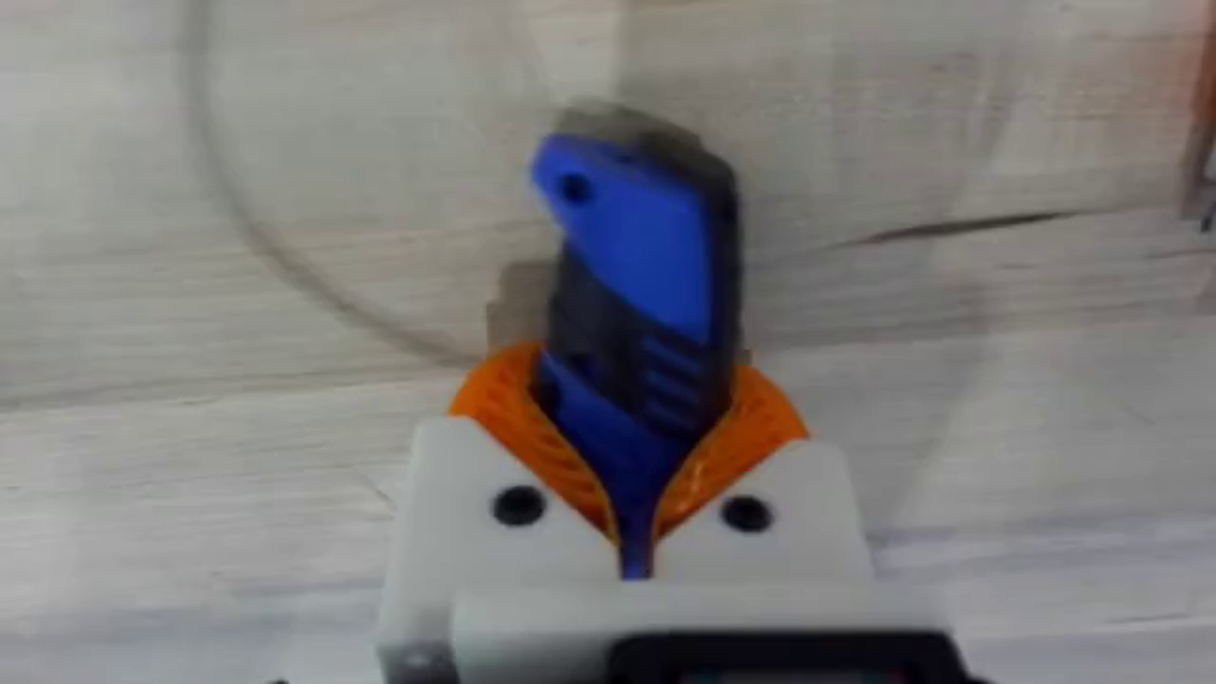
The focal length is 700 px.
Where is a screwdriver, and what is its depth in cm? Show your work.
Location: (637, 268)
Edges: (541, 351), (737, 347)
Span in pixels = sqrt((737 - 541)**2 + (351 - 347)**2) = 196 px
Real span ~ 5.0 cm
Depth = focal length * real span / span in pixels = 700 * 5.0 / 196 = 17.9 cm
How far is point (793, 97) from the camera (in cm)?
16.3
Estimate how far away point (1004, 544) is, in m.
0.244
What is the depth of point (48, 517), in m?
0.227
